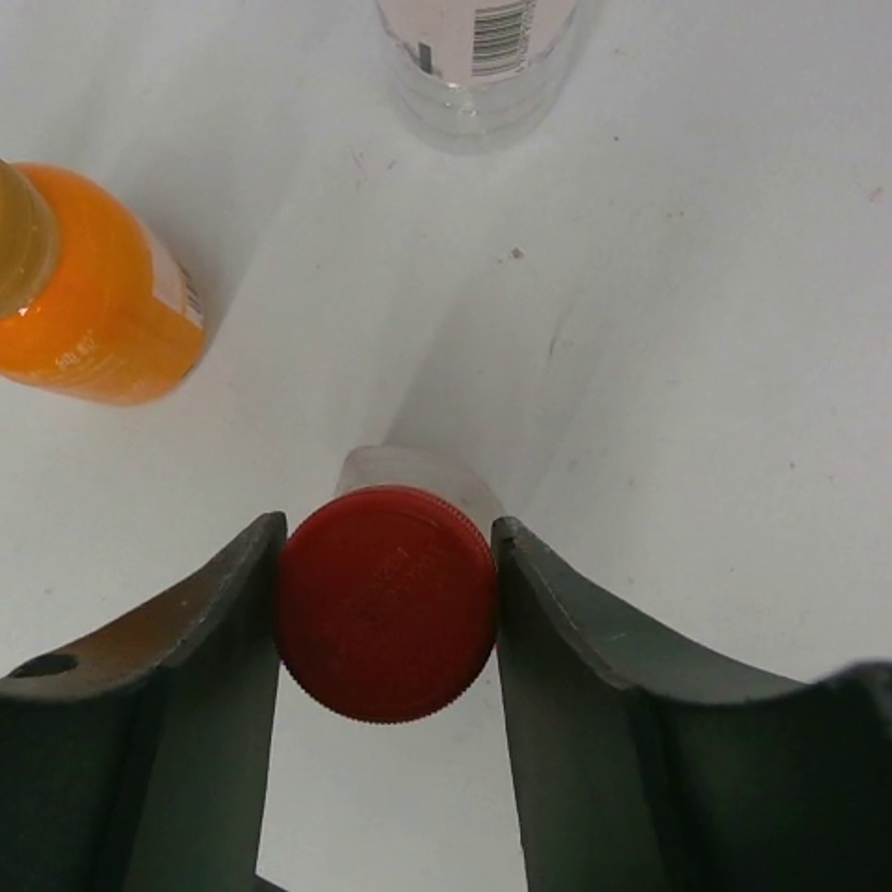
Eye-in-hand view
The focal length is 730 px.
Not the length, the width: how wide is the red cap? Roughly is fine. around 0.04 metres
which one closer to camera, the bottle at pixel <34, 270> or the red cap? the red cap
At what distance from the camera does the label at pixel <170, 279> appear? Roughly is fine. around 0.23 metres
